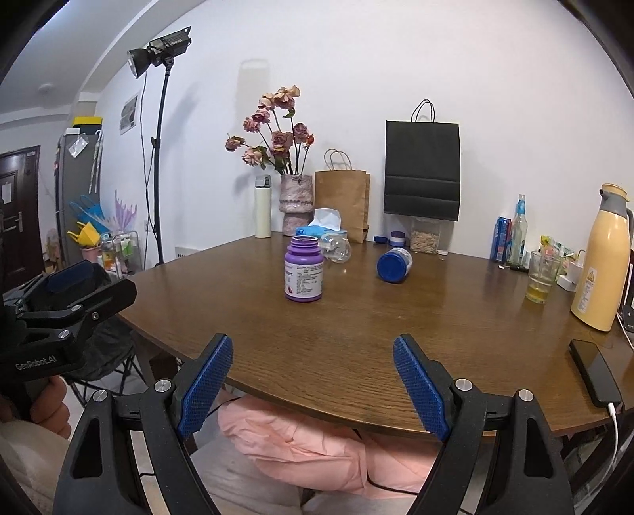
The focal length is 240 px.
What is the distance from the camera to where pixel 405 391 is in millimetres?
205

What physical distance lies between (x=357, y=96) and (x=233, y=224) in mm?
843

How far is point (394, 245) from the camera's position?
2.791 ft

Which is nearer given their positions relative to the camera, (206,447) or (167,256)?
(206,447)

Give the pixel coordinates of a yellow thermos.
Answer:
(602,262)

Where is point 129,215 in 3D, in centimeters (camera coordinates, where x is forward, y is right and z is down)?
(157.9, -155.9, -45.6)

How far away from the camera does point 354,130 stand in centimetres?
82.9

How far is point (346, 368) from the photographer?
0.24 m

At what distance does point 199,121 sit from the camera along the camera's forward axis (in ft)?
3.56

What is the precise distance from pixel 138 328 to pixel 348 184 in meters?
0.79

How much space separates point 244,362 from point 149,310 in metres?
0.21

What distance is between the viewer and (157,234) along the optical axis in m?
0.93

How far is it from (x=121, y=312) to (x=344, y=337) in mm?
363

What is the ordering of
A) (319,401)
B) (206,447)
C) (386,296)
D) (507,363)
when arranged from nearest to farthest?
(319,401), (507,363), (206,447), (386,296)

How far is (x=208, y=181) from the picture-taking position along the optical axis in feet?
3.84

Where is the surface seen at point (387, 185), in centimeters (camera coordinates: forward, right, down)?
(74.5, 24.1, -27.6)

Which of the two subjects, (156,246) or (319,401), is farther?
(156,246)

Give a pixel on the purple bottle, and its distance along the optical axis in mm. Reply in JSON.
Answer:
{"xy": [304, 272], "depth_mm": 373}

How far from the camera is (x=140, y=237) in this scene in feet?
5.13

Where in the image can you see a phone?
(594, 372)
